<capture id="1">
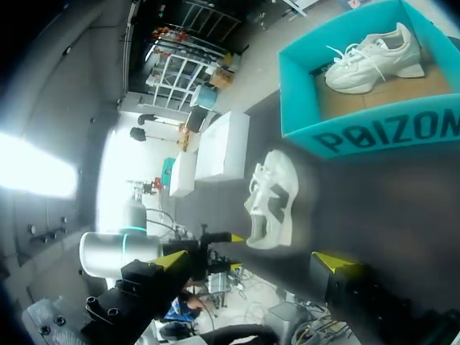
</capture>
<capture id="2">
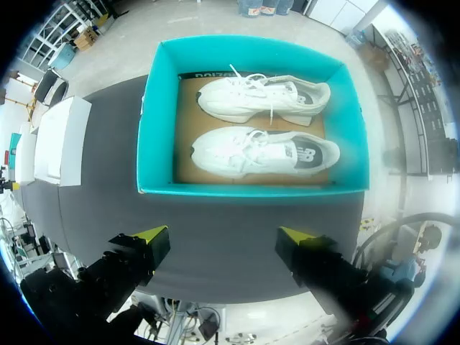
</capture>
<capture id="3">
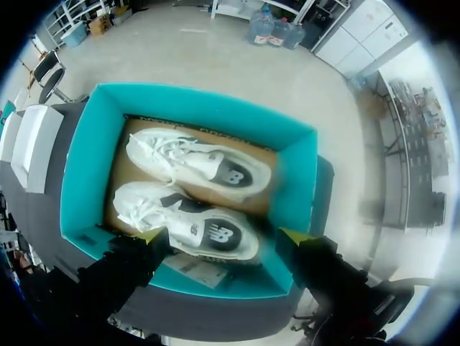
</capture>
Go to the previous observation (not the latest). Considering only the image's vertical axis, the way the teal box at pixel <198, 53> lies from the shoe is up.
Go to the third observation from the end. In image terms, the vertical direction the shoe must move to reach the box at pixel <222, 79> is up.
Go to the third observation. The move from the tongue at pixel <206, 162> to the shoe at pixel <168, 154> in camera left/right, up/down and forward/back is 6.3 centimeters to the left, 1.4 centimeters up and 0.1 centimeters back.
